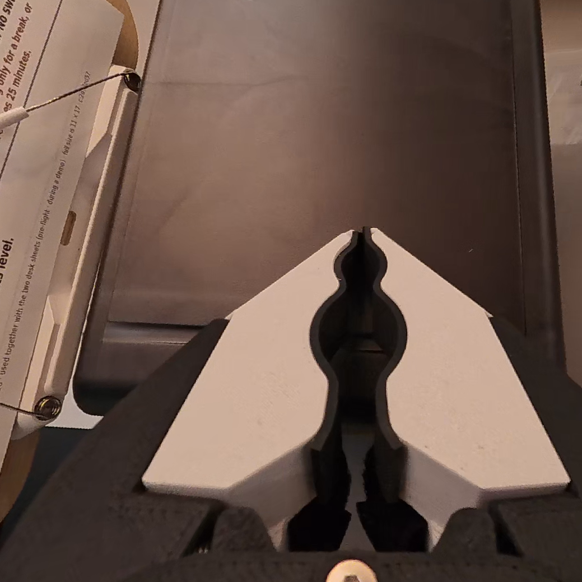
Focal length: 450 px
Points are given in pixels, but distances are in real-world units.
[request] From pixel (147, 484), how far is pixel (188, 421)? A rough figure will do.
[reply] 0.01 metres
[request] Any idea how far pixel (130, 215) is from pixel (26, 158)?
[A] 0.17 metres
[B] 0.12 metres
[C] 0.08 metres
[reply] [B]
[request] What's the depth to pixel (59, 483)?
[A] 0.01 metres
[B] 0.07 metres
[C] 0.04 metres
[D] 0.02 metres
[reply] [B]
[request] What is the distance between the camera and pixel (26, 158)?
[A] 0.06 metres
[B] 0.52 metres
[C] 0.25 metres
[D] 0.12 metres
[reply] [C]
